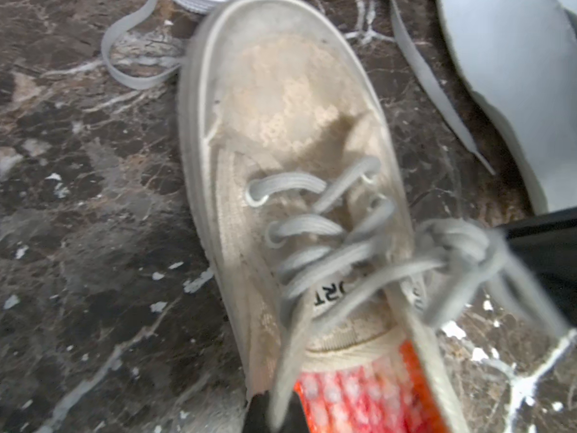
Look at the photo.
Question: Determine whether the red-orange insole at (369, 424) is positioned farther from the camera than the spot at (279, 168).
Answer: No.

